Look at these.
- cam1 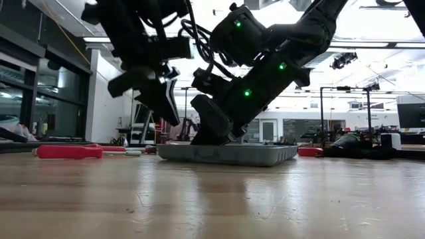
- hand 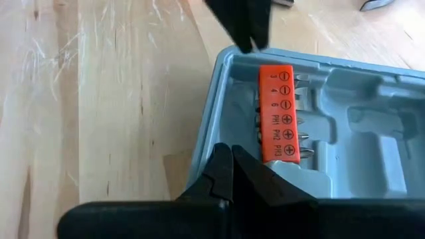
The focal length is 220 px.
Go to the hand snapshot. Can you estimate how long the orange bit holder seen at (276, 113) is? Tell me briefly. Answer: Approximately 5.4 cm.
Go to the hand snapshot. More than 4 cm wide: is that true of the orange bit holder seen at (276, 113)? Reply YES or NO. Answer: NO
